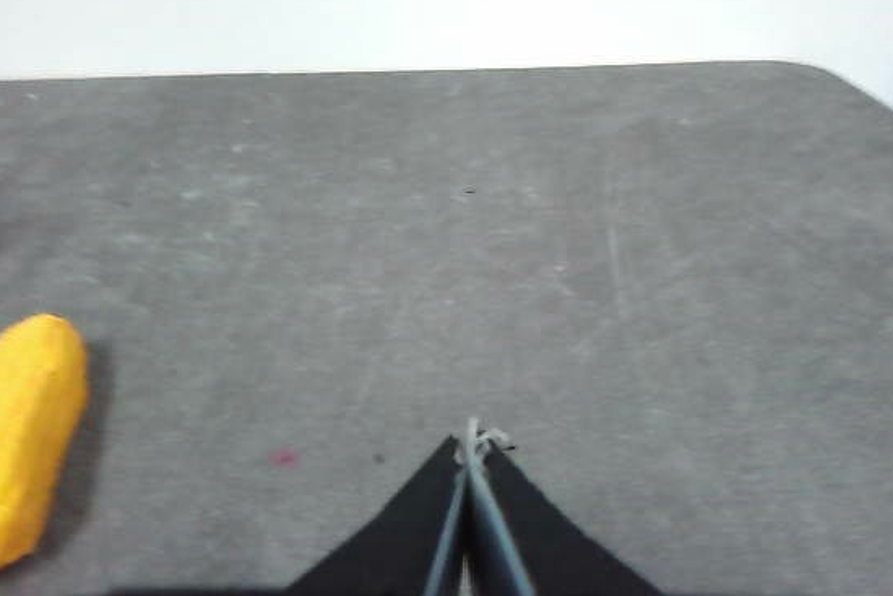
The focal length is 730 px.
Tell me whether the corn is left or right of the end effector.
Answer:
left
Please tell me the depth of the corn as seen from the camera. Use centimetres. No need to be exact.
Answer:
27
